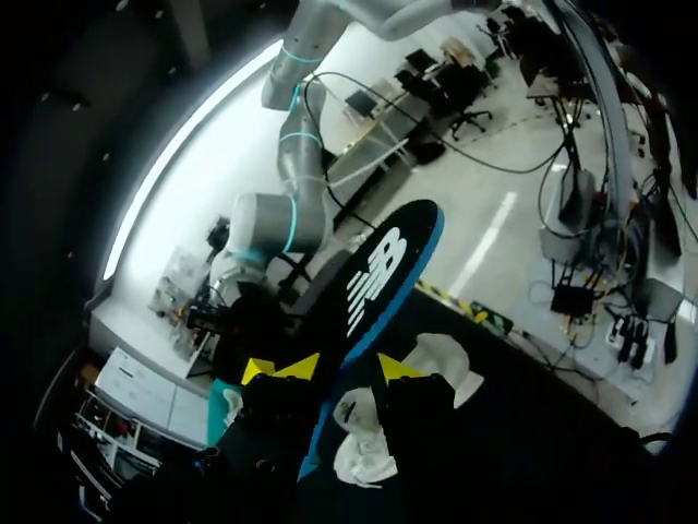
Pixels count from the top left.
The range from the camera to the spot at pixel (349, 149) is 2.3 m.
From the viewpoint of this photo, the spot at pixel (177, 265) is 2.4 m away.
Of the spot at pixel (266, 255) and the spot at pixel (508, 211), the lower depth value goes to the spot at pixel (266, 255).
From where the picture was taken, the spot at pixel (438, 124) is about 2.8 m away.
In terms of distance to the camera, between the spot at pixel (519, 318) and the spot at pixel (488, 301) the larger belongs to the spot at pixel (488, 301).
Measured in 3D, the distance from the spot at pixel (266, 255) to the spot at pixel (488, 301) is 1.1 m.
